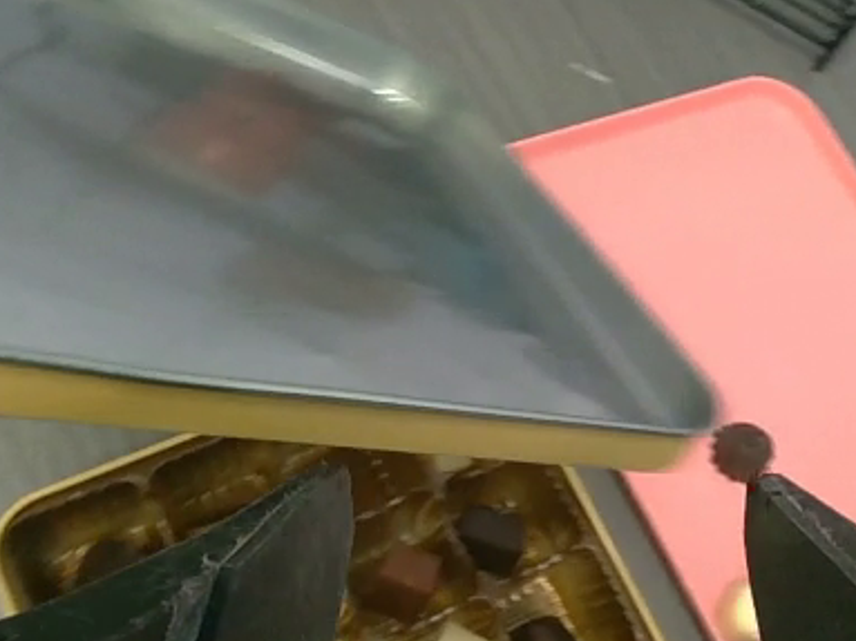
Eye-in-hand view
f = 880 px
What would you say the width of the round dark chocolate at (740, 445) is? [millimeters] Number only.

27

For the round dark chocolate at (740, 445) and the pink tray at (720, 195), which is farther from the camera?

pink tray

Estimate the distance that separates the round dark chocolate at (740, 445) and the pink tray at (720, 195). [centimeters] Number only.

14.5

